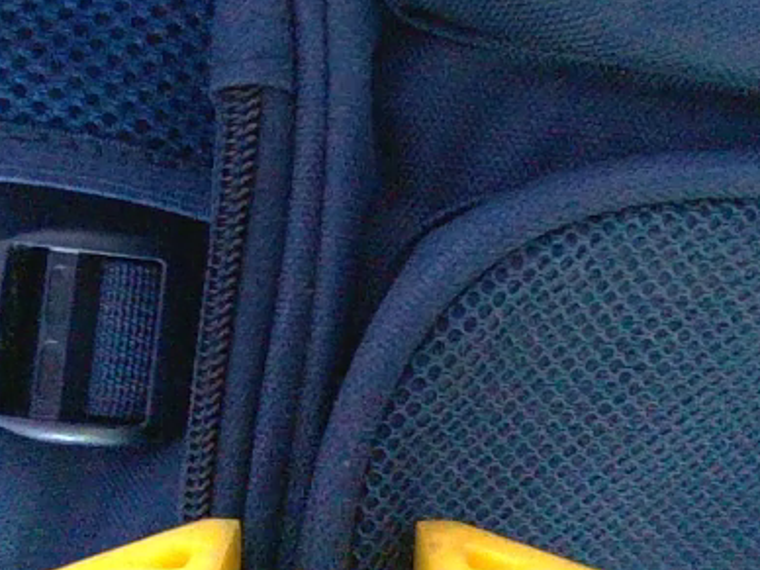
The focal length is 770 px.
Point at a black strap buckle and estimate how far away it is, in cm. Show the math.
Location: (47, 320)
Endpoints: (56, 232), (56, 441)
Span in pixels = 441 − 232 = 209 px
Actual span ≈ 2.9 cm
Distance from the camera = focal length × actual span / span in pixels = 770 × 2.9 / 209 = 10.7 cm
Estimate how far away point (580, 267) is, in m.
0.10
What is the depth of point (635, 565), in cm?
10.6
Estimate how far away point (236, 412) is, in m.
0.09
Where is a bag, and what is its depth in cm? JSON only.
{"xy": [400, 163], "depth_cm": 11.1}
